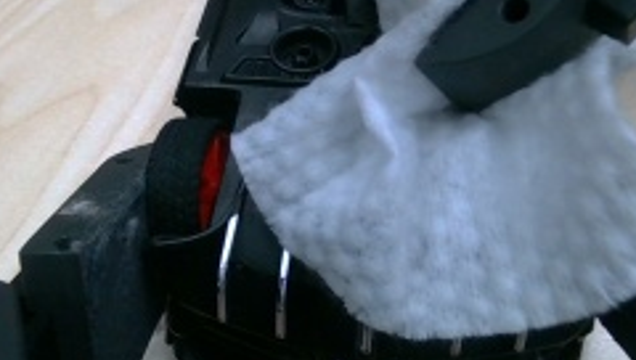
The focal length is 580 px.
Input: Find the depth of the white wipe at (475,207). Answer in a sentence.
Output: The range from the camera to the white wipe at (475,207) is 7.3cm.
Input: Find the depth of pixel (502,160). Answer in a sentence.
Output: The range from the camera to pixel (502,160) is 7.4cm.
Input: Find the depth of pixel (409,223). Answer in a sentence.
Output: The range from the camera to pixel (409,223) is 7.2cm.
